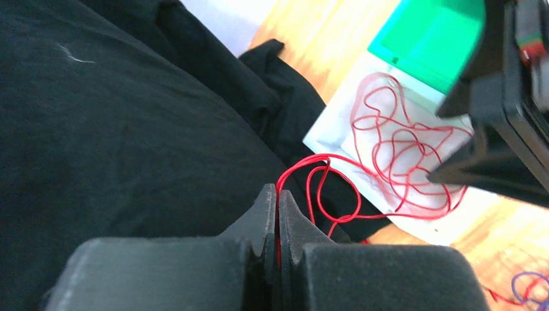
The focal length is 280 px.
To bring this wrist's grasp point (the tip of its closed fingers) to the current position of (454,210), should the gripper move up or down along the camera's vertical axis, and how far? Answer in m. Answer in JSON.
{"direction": "down", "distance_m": 0.032}

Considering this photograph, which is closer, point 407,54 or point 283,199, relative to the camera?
point 283,199

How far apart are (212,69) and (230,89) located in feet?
0.111

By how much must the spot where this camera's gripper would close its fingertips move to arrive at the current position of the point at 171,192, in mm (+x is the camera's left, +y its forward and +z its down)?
(58, 3, 0)

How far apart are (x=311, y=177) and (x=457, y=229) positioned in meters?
0.166

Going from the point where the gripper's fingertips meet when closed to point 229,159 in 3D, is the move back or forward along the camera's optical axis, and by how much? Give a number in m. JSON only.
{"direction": "forward", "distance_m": 0.083}

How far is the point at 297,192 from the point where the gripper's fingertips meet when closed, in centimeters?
18.2

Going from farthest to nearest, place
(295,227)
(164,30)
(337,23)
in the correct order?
(337,23) > (164,30) > (295,227)

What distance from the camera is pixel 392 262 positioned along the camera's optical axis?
0.109 ft

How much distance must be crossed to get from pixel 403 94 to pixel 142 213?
316 millimetres

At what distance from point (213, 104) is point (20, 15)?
0.527 feet

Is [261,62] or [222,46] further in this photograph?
[261,62]

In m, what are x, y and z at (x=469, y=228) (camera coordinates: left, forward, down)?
(-0.203, 0.296, 0.075)

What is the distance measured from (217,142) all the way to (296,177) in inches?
5.88

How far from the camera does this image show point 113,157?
0.452 ft

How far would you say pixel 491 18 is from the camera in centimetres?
15.1

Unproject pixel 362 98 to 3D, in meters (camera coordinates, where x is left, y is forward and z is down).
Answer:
(-0.100, 0.336, -0.072)

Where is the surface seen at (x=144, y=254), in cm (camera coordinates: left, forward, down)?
(1.6, 3.3, 1.2)

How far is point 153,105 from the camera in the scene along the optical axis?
19.8 cm

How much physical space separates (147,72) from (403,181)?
29.5 cm

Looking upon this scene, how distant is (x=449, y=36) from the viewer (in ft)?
1.045

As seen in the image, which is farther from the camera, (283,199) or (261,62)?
(261,62)

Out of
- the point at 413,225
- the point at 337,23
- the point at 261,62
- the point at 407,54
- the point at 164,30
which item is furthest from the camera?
the point at 261,62

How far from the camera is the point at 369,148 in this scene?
36.0 centimetres

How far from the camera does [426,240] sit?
0.276 meters

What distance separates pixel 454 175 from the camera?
186mm

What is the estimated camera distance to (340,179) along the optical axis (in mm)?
351
